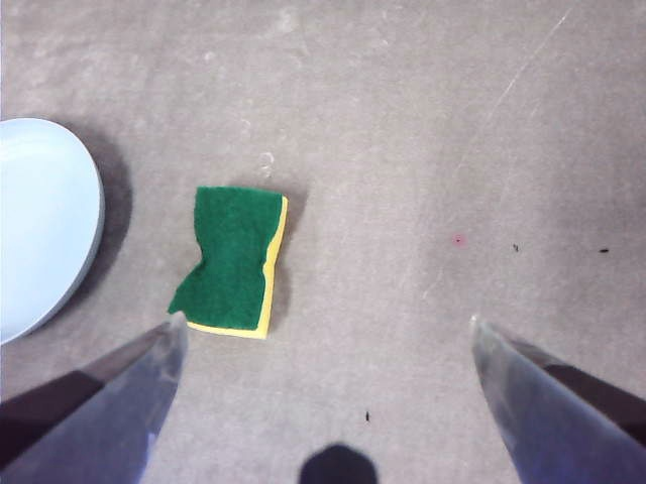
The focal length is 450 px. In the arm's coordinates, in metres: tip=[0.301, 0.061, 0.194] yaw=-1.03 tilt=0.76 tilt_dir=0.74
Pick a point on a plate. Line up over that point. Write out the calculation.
Plate: pixel (39, 221)
Going straight down, the gripper lands at: (380, 377)
Gap right in the picture ≈ -0.282 m
Gap up in the picture ≈ 0.129 m
Picture right, in the arm's axes = (cos(yaw), sin(yaw)) = (cos(-1.03), sin(-1.03)) = (0.515, -0.857)
Picture up, in the arm's axes = (-sin(yaw), cos(yaw)) = (0.857, 0.515)
Move = gap right · picture right + gap up · picture up = -0.282 · (0.515, -0.857) + 0.129 · (0.857, 0.515) = (-0.035, 0.308) m
Target = tip + move = (0.301, 0.061) + (-0.035, 0.308) = (0.266, 0.369) m
Length of the move = √((-0.035)² + 0.308²) = 0.310 m
Already lined up (within 0.02 m)? 0.310 ≥ 0.02, so no
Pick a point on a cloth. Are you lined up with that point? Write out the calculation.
Cloth: pixel (229, 260)
Going straight down, the gripper lands at: (380, 377)
Gap right in the picture ≈ -0.099 m
Gap up in the picture ≈ 0.076 m
Picture right, in the arm's axes = (cos(yaw), sin(yaw)) = (cos(-1.03), sin(-1.03)) = (0.515, -0.857)
Picture up, in the arm's axes = (-sin(yaw), cos(yaw)) = (0.857, 0.515)
Move = gap right · picture right + gap up · picture up = -0.099 · (0.515, -0.857) + 0.076 · (0.857, 0.515) = (0.014, 0.124) m
Target = tip + move = (0.301, 0.061) + (0.014, 0.124) = (0.315, 0.185) m
Length of the move = √(0.014² + 0.124²) = 0.125 m
Lined up (within 0.02 m)? 0.125 ≥ 0.02, so no
